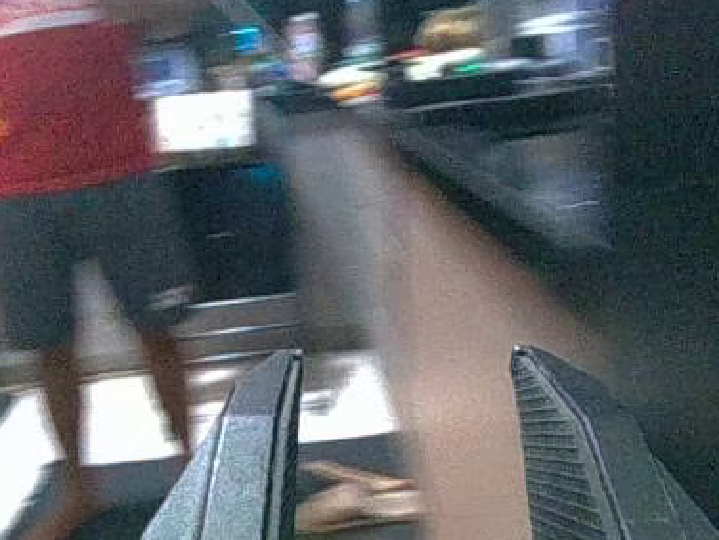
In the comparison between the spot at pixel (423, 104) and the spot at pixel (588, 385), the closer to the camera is the spot at pixel (588, 385).
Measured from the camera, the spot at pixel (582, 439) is 8.4 cm away.
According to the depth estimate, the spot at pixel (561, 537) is 8.7 cm from the camera.
